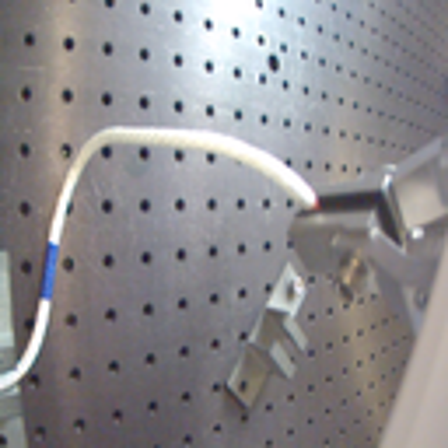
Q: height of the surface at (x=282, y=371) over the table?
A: 2.7 cm
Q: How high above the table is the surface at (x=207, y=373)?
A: 0.0 cm
